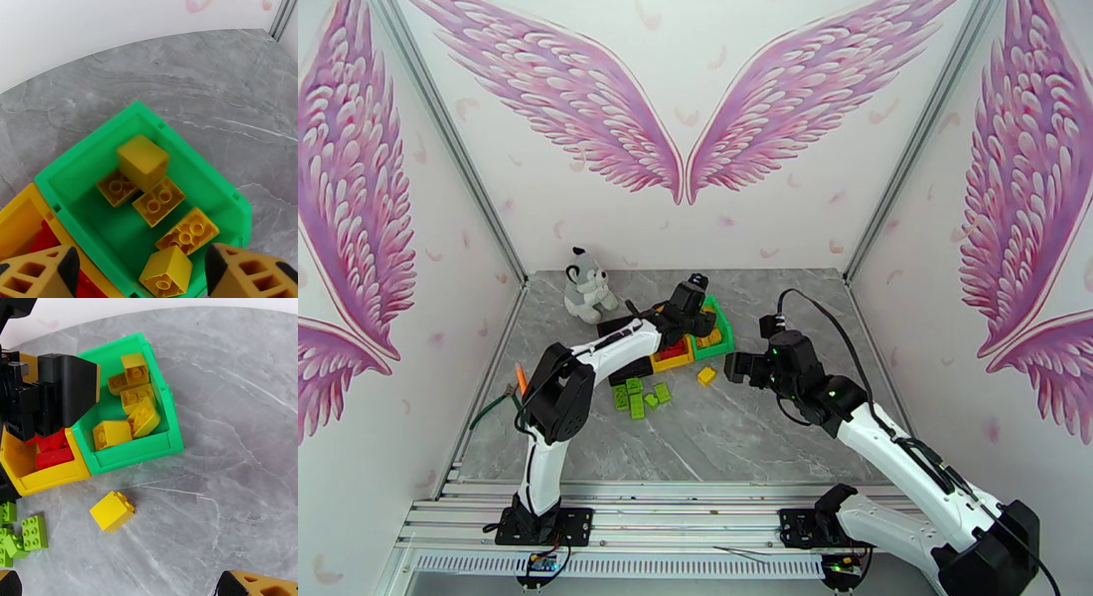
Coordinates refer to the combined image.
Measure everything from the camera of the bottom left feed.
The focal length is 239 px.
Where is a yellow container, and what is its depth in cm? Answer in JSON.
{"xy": [47, 471], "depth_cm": 31.3}
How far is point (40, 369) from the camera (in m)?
0.16
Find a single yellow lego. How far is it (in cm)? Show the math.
Position in the image: (112, 511)
Edges: (97, 524), (127, 499)
Apparent size = √((127 - 97)² + (524 - 499)²) = 39 px
Physical size ≈ 4.6 cm
Depth = focal length × physical size / apparent size = 239 × 4.6 / 39 = 28.2 cm
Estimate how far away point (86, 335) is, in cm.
47.2
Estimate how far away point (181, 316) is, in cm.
39.8
